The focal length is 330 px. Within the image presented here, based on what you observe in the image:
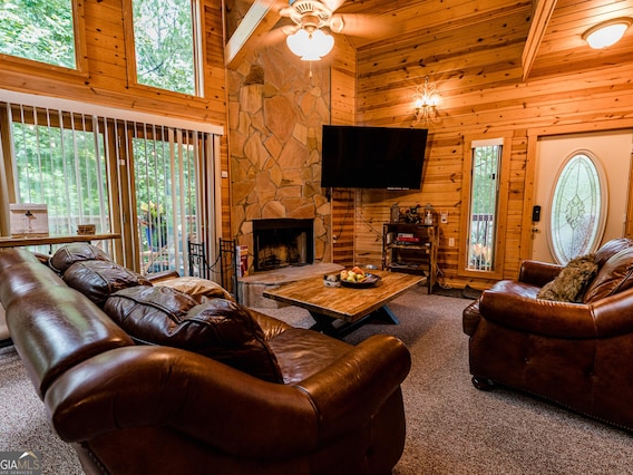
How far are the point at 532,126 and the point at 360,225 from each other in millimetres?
2760

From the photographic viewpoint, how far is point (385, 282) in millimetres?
3094

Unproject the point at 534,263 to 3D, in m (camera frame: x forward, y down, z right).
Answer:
(3.01, 0.25, 2.06)

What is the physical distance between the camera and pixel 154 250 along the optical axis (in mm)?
3782

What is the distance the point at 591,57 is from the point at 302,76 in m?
3.50

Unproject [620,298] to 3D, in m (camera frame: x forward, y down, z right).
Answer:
(1.65, 0.32, 1.59)

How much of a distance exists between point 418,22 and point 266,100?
2258 millimetres

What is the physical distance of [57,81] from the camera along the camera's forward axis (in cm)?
316

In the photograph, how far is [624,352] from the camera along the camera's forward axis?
5.32 ft

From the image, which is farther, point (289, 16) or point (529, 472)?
point (289, 16)

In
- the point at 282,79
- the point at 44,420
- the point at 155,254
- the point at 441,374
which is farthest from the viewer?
the point at 282,79

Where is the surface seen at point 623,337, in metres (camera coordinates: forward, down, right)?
(1.63, 0.51, 1.58)

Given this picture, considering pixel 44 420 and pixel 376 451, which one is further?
pixel 44 420

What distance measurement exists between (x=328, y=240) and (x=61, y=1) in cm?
405

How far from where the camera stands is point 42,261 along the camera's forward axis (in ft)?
7.08

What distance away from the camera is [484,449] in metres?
1.62

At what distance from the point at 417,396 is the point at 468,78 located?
4.26 m

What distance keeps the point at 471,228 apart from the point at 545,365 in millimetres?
2992

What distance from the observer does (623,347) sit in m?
1.62

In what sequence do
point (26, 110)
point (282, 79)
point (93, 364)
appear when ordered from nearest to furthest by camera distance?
1. point (93, 364)
2. point (26, 110)
3. point (282, 79)

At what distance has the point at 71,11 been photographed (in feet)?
10.5

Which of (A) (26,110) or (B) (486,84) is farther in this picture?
(B) (486,84)

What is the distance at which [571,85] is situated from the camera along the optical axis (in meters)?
3.78
